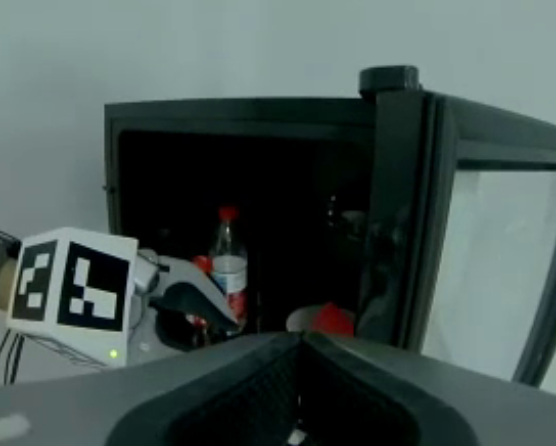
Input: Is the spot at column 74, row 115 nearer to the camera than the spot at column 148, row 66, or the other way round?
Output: the spot at column 74, row 115
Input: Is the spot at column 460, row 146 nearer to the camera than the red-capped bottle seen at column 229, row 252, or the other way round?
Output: the spot at column 460, row 146
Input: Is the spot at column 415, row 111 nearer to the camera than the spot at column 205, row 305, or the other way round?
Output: the spot at column 415, row 111
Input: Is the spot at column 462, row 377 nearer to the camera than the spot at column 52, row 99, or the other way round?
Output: the spot at column 462, row 377
